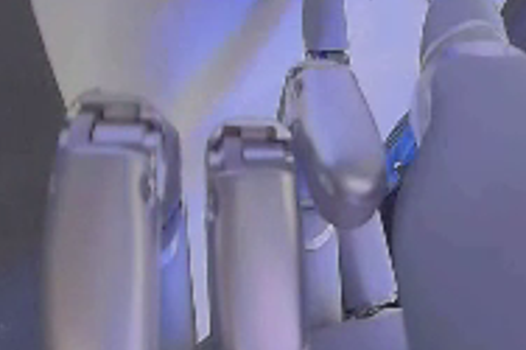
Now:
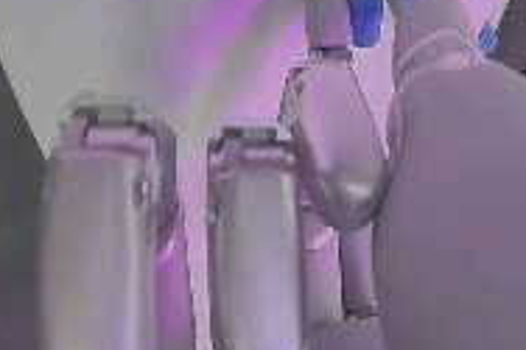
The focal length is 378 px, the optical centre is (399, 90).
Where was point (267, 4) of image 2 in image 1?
out of view
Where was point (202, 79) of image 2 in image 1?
[224, 17]
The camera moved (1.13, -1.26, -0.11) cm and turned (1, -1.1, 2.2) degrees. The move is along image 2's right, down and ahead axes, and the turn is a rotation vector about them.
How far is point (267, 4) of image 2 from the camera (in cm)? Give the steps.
Match in image 1: out of view, so can't triangulate
Depth: about 12.9 cm
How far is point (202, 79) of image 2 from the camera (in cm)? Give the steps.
Match in image 1: (224, 17)
Lens distortion: too large to triangulate
Depth: about 12.3 cm
